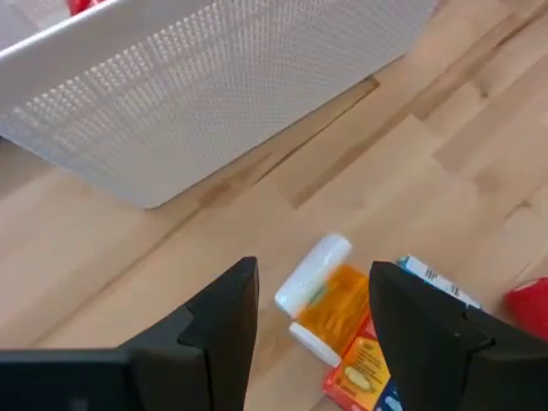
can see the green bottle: no
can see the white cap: yes
